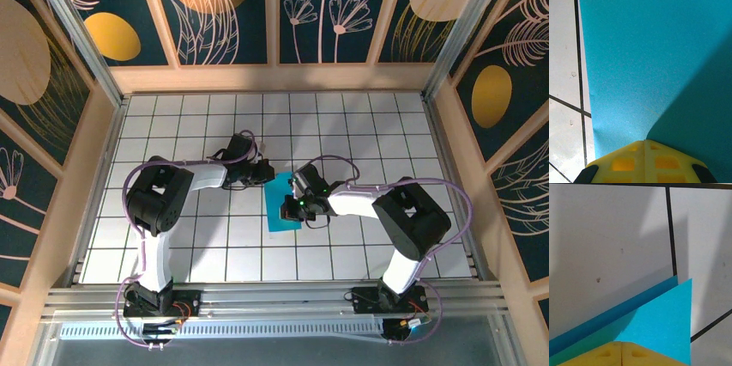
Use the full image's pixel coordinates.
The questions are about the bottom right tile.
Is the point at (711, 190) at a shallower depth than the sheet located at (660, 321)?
No.
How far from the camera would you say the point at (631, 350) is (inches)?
3.3 inches.
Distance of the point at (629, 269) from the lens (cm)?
11.4 centimetres.
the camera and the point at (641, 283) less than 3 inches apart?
No.
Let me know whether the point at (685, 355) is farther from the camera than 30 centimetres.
No.
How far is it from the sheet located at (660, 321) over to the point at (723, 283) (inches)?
3.4 inches.
